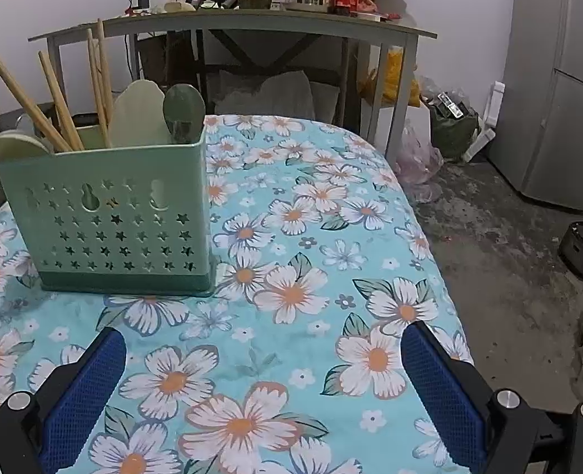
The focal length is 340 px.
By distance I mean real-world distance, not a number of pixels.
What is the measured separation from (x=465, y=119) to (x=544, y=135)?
1.544ft

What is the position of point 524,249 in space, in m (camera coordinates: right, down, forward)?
(1.021, 0.057, 1.244)

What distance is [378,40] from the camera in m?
0.723

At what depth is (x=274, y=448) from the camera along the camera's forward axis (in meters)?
0.193

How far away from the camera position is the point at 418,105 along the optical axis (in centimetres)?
167.2

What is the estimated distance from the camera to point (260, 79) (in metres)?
1.400

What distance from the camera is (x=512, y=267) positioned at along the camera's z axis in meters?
1.152

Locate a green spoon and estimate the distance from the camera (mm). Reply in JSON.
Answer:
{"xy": [184, 112], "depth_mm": 245}

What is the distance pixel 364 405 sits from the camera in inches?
8.71

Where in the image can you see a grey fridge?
(571,62)

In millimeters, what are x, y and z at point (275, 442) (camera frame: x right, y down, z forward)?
(-8, 135, 196)

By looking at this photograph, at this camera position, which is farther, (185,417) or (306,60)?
(306,60)

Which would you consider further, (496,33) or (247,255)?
(496,33)

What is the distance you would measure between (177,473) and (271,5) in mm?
1275

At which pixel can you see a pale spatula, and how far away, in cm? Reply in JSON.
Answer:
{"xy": [138, 115], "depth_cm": 22.5}

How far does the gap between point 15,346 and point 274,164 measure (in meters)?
0.404

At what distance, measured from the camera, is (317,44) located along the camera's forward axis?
5.252 ft

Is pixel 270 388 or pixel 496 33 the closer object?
pixel 270 388

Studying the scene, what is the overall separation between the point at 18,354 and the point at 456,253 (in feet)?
4.276

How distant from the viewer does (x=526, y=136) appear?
1515mm
